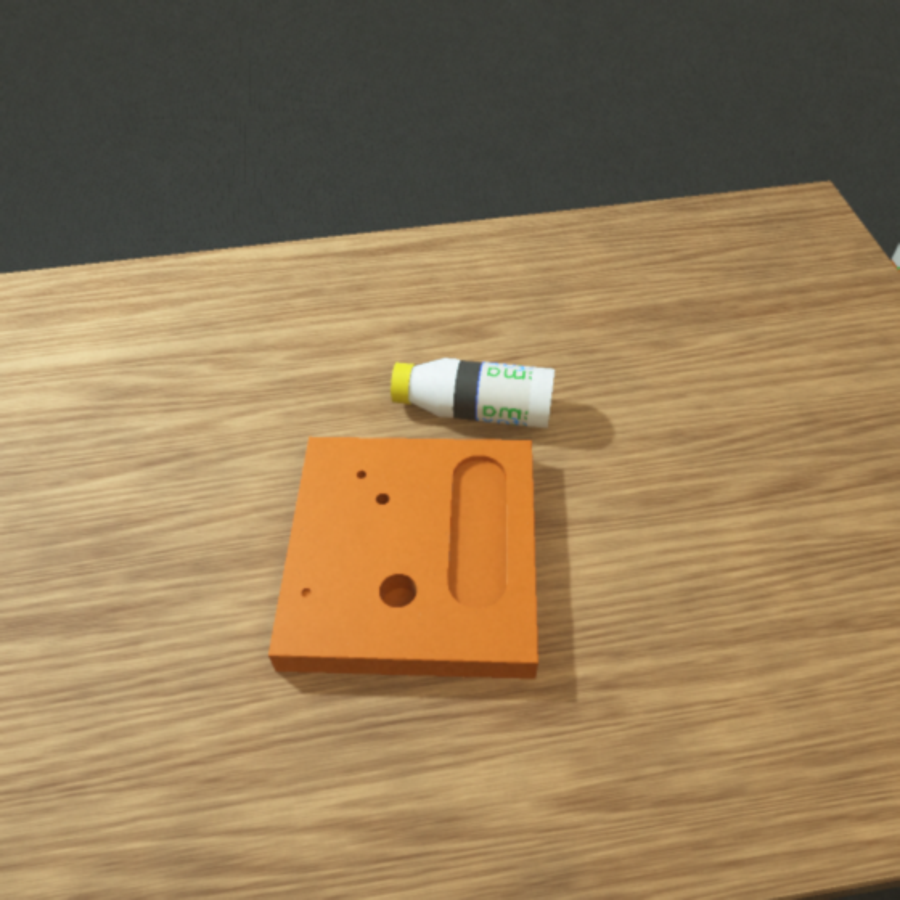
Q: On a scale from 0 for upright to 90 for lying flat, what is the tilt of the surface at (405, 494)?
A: 90°
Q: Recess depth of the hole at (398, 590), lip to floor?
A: 1.9 cm
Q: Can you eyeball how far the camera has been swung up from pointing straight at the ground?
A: 38°
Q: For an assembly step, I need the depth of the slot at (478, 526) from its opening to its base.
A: 0.6 cm
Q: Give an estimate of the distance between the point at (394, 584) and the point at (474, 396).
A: 14.9 cm
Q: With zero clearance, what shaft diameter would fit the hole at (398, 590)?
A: 2.4 cm
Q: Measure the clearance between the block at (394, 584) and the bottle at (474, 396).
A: 2.0 cm
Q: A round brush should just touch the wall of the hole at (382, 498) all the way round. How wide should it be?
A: 1.0 cm
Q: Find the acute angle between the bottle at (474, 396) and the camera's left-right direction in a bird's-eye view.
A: 9°
